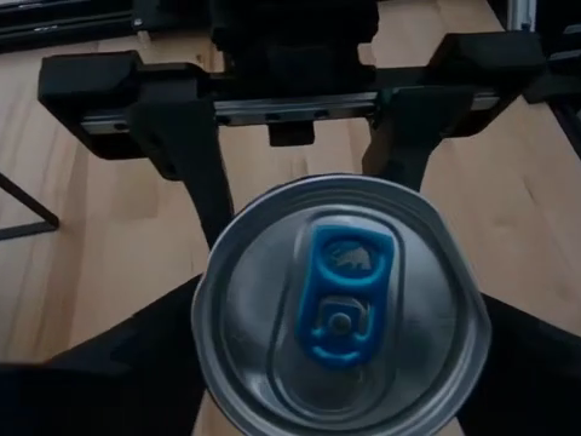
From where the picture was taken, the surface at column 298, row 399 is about 7 cm away.
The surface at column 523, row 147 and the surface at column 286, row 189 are 36 cm apart.
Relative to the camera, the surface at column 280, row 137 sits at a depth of 19 cm.
